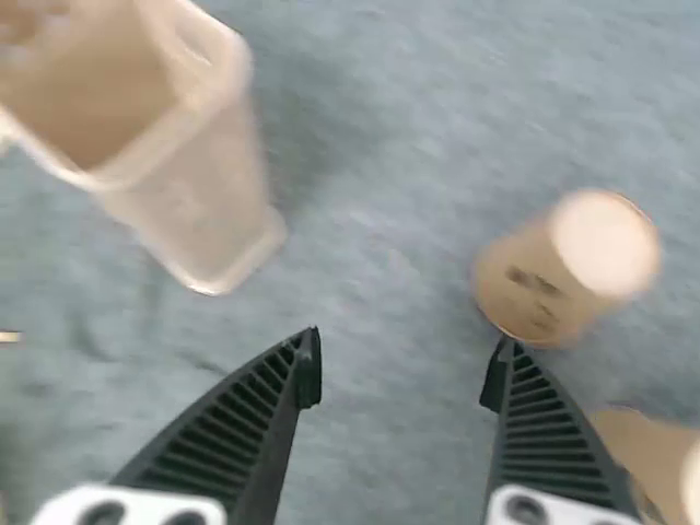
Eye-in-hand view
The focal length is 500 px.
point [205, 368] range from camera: 30cm
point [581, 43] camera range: 36cm
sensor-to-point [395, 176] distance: 34cm
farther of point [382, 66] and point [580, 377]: point [382, 66]
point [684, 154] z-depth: 34cm
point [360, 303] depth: 31cm
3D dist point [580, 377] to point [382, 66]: 25cm
